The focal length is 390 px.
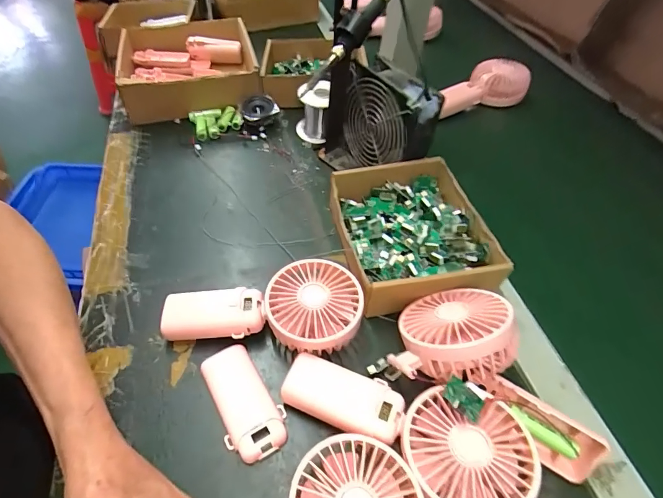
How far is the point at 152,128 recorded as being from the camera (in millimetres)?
574

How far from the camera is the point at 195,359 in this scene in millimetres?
356

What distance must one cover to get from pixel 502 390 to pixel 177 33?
0.699m

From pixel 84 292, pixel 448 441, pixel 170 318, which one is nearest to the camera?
pixel 448 441

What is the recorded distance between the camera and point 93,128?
1747 mm

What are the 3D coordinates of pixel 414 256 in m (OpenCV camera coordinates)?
(0.083, 0.008, 0.409)

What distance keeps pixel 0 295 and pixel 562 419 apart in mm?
423

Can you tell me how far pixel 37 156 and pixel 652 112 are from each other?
7.823 feet

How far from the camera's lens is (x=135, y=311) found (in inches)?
15.05

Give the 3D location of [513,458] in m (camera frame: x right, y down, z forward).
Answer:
(0.123, 0.143, 0.283)

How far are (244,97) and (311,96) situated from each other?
0.383ft

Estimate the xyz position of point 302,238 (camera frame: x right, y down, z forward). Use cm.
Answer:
(-3.4, -1.2, 44.9)

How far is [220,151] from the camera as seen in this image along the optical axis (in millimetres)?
550

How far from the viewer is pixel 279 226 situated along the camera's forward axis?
0.461 meters

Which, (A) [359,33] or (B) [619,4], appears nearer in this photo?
(A) [359,33]

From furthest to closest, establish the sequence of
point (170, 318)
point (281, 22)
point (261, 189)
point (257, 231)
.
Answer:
point (281, 22) > point (261, 189) > point (257, 231) > point (170, 318)

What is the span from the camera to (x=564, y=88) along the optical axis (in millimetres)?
713

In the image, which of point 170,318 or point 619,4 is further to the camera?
point 619,4

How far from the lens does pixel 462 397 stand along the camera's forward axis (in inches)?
11.78

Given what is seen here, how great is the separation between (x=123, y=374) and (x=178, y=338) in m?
0.058

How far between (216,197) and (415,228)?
0.812 feet

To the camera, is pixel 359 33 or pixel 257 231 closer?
pixel 359 33

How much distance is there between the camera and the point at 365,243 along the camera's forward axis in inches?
16.46
